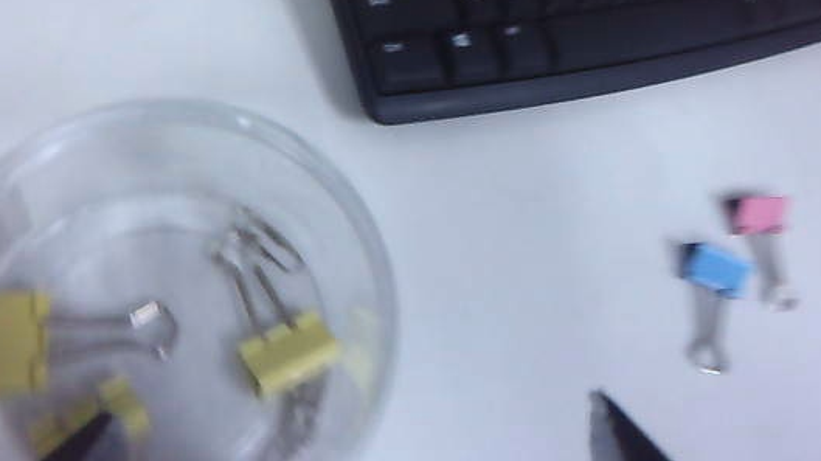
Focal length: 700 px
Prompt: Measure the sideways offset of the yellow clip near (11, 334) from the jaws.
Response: Left 10.3 centimeters.

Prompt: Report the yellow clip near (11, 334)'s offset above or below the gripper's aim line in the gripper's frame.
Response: Down 6.0 centimeters.

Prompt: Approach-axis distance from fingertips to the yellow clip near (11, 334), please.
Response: 7.7 centimeters.

